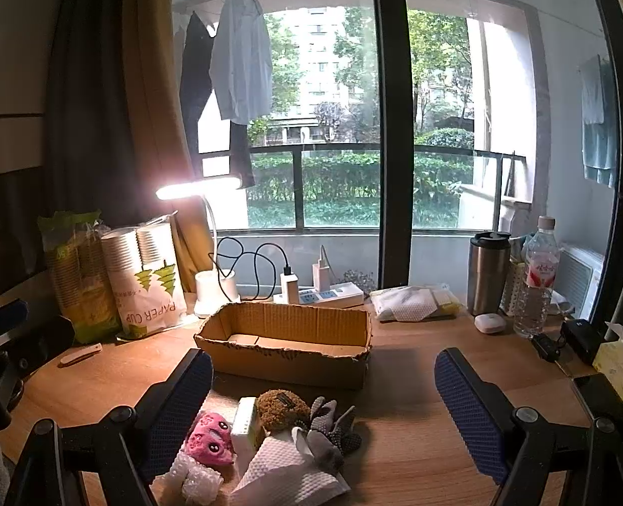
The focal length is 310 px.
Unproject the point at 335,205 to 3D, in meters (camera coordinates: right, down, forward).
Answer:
(0.161, -0.324, 2.094)

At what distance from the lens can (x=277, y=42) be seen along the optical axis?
1463 mm

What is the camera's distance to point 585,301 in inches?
57.68

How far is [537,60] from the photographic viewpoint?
1.458 m

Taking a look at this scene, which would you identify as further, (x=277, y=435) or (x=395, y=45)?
(x=395, y=45)

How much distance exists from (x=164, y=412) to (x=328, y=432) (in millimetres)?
273

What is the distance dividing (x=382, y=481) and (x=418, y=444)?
0.070m

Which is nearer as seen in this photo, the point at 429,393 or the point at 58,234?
the point at 429,393

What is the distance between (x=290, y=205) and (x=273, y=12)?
1283 mm

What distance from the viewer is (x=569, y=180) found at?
63.85 inches

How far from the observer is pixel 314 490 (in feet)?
0.781

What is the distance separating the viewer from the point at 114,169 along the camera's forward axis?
0.582 meters

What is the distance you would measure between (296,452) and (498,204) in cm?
239.5

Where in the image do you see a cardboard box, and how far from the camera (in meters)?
(288, 350), 0.400 meters

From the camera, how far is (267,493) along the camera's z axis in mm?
236

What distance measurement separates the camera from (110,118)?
53.6 cm

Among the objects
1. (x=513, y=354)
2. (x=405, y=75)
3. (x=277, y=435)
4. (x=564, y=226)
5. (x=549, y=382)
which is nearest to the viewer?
(x=277, y=435)

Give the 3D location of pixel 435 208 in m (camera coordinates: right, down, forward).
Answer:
(0.946, -0.349, 2.216)
